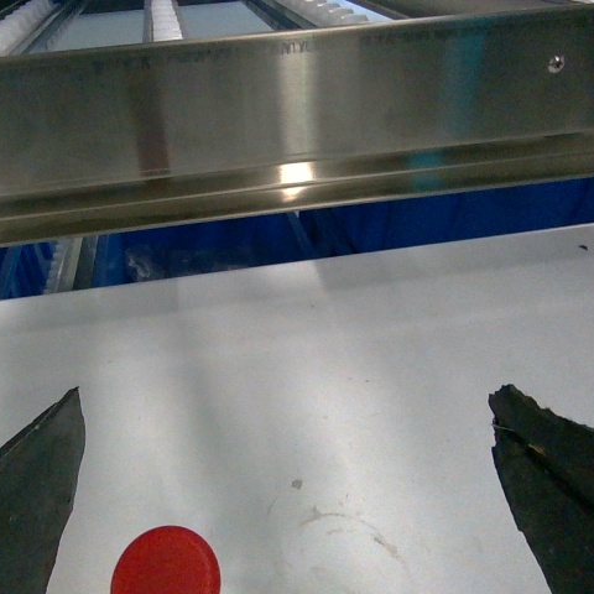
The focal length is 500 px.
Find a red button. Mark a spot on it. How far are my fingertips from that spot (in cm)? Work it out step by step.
Where the fingertips would meet: pixel (283, 421), depth ~ 10.0 cm
Red button: pixel (168, 559), depth ~ 16.9 cm
Ahead = object depth - fingertip depth = 16.9 - 10.0 = 6.9 cm
Right of the fingertips ~ -3.3 cm
Down from the fingertips ~ 6.3 cm
Total distance = sqrt(ahead**2 + right**2 + down**2) = sqrt(6.9**2 + (-3.3)**2 + 6.3**2) = 9.9 cm
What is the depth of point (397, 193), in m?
0.309
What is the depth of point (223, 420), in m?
0.296
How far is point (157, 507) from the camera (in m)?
0.261
